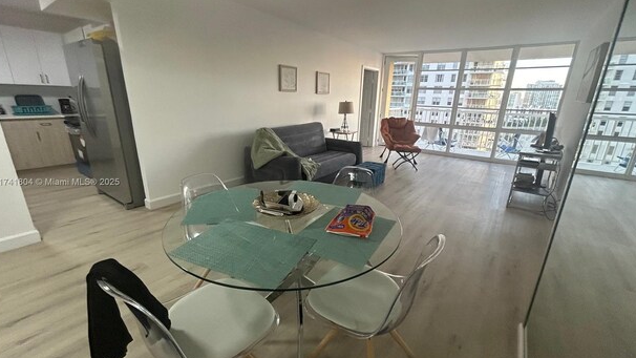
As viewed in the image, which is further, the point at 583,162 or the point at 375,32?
the point at 375,32

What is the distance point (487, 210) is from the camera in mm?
3350

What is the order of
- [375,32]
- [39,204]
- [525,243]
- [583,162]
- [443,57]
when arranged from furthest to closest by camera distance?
[443,57]
[375,32]
[39,204]
[525,243]
[583,162]

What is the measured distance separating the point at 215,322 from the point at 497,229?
2.93 meters

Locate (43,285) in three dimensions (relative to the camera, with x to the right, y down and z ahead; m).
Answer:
(-1.92, 0.74, 1.92)

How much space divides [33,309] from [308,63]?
437 cm

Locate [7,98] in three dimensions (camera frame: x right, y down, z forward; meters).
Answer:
(-4.96, -1.29, 4.42)

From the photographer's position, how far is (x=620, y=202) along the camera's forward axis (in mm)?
1642

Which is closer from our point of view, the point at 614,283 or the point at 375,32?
the point at 614,283

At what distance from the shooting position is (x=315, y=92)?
4.96 meters

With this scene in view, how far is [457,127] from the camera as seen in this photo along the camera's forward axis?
627 centimetres

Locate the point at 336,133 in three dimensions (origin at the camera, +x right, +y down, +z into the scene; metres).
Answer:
(0.39, -0.95, 5.73)

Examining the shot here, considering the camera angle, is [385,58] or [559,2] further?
[385,58]

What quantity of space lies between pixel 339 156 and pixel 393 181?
3.35 ft

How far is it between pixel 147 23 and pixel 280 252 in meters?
2.88

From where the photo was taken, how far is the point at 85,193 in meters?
3.56

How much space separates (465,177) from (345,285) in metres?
4.18

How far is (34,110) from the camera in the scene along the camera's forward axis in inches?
178

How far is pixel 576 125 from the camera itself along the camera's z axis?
3.56 meters

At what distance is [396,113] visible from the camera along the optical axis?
7.42 metres

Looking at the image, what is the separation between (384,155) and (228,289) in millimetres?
5414

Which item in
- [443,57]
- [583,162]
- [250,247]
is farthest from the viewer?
[443,57]

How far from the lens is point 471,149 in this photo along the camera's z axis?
6.33 metres
